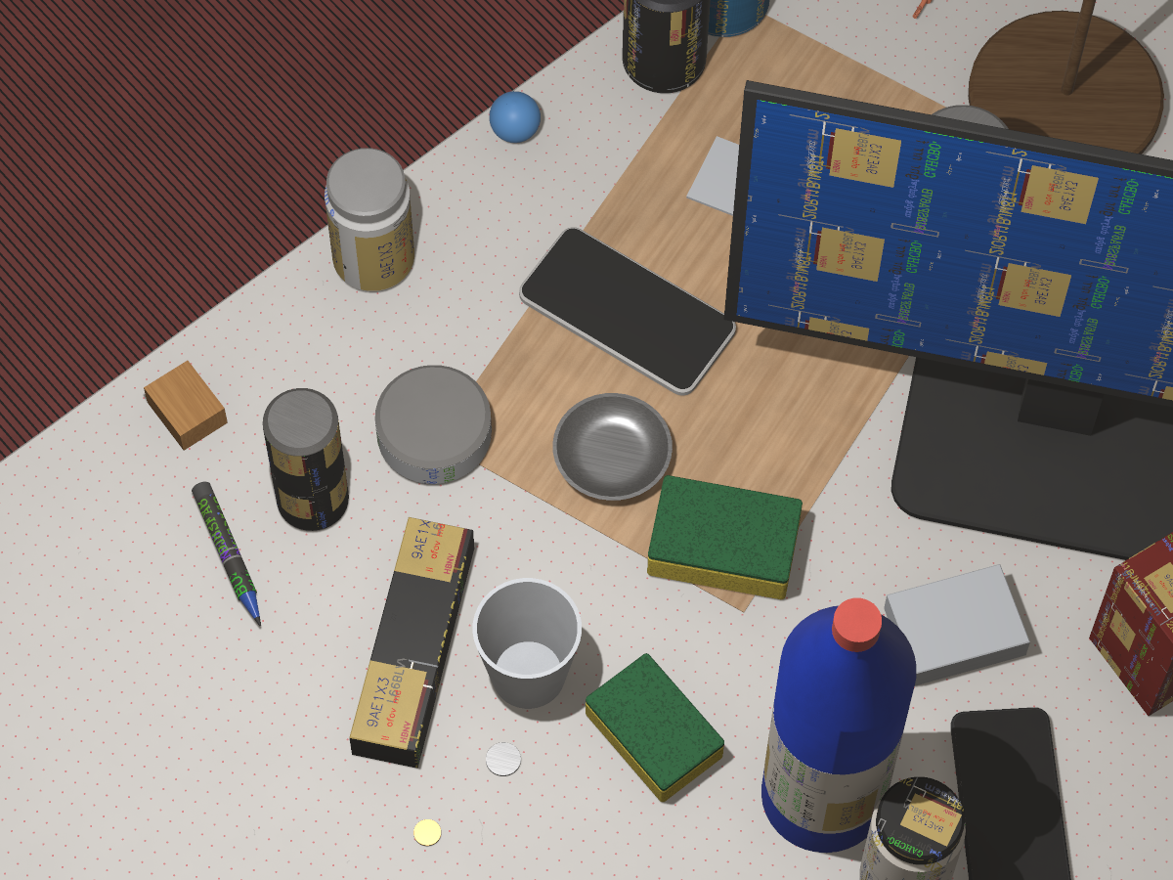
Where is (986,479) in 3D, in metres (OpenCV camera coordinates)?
(0.294, 0.029, 2.458)

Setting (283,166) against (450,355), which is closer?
(450,355)

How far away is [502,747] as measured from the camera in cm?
237.3

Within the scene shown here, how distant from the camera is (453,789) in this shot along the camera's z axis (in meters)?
2.361

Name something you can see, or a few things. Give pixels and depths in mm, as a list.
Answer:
- ball (514, 116): 2564 mm
- cup (527, 639): 2405 mm

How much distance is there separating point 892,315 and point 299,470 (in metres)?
0.432

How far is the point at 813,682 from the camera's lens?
2.123 metres

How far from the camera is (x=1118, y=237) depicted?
86.59 inches

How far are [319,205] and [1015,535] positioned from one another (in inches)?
45.45

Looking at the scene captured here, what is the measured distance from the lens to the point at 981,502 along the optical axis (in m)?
2.450

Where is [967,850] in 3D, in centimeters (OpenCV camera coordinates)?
(26.6, 28.6, 233.6)

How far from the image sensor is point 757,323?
7.914 feet

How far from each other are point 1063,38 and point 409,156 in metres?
0.967

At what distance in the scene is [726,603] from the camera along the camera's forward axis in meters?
2.426

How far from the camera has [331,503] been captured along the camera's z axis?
2.416 m

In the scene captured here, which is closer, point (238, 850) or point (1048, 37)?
point (238, 850)

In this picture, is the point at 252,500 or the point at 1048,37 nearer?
the point at 252,500

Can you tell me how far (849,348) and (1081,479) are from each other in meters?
0.201
